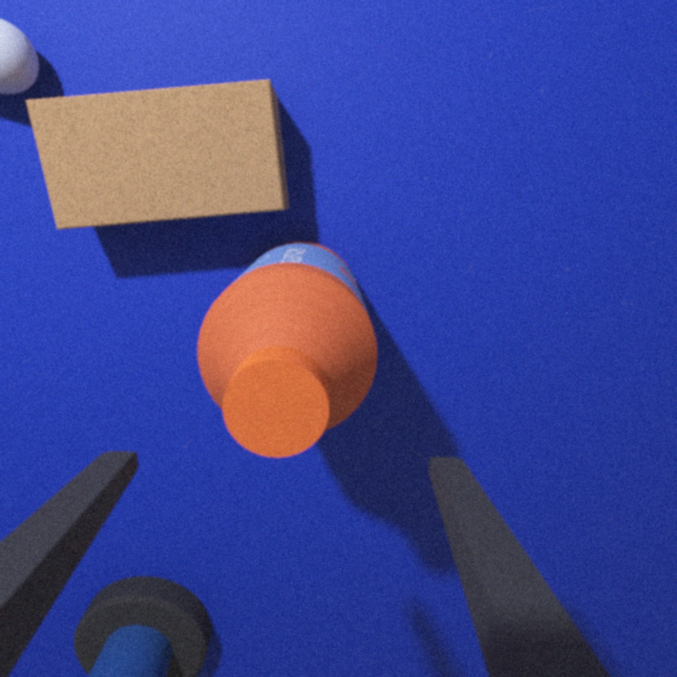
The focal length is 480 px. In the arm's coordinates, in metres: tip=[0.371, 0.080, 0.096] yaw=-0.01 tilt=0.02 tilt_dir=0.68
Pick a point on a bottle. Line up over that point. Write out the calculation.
Bottle: at (281, 375)
Spot straight below the gripper: (292, 410)
Offset right in the image ≈ -0.003 m
Offset up in the image ≈ 0.011 m
Image right, in the arm's axes = (cos(yaw), sin(yaw)) = (cos(-0.01), sin(-0.01)) = (1.000, -0.010)
Image up, in the arm's axes = (-sin(yaw), cos(yaw)) = (0.010, 1.000)
Move = offset right × image right + offset up × image up = -0.003 × (1.000, -0.010) + 0.011 × (0.010, 1.000) = (-0.003, 0.011) m
Goal = tip + move = (0.371, 0.080) + (-0.003, 0.011) = (0.368, 0.091) m
Length of the move = √((-0.003)² + 0.011²) = 0.011 m
Lined up to begin with (within 0.02 m)? 0.011 < 0.02, so yes
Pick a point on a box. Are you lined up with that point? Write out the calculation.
Box: at (161, 154)
Spot straight below the gripper: (292, 410)
Offset right in the image ≈ -0.069 m
Offset up in the image ≈ 0.076 m
Image right, in the arm's axes = (cos(yaw), sin(yaw)) = (cos(-0.01), sin(-0.01)) = (1.000, -0.010)
Image up, in the arm's axes = (-sin(yaw), cos(yaw)) = (0.010, 1.000)
Move = offset right × image right + offset up × image up = -0.069 × (1.000, -0.010) + 0.076 × (0.010, 1.000) = (-0.068, 0.077) m
Goal = tip + move = (0.371, 0.080) + (-0.068, 0.077) = (0.303, 0.157) m
Length of the move = √((-0.068)² + 0.077²) = 0.103 m
Lined up (within 0.02 m)? 0.103 ≥ 0.02, so no
